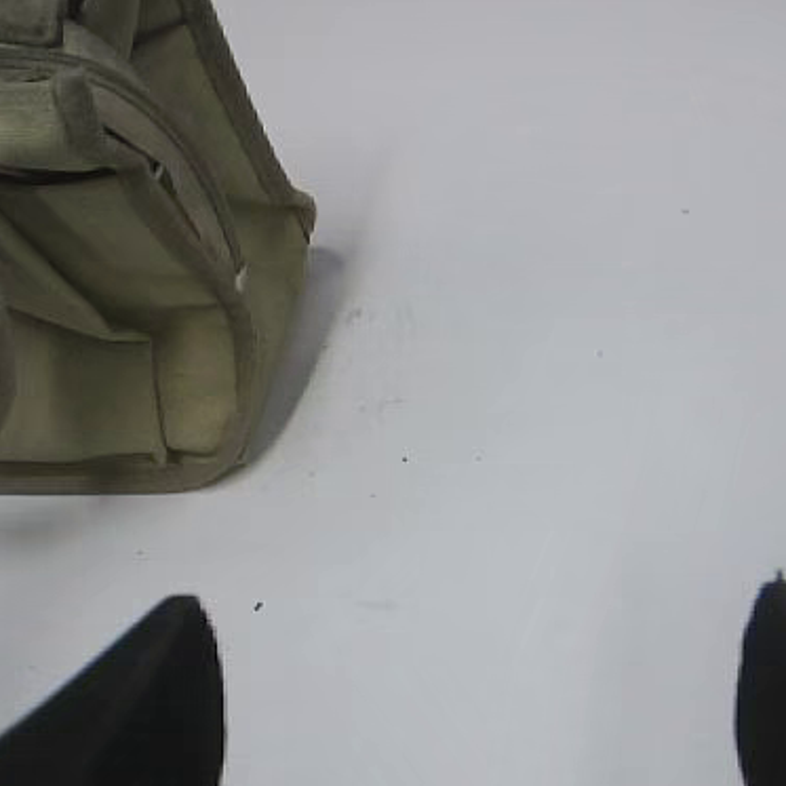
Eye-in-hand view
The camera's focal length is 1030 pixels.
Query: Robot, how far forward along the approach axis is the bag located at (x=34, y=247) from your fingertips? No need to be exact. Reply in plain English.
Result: I'd say 0.24 m.
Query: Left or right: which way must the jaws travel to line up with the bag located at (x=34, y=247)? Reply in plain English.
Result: My answer: left.
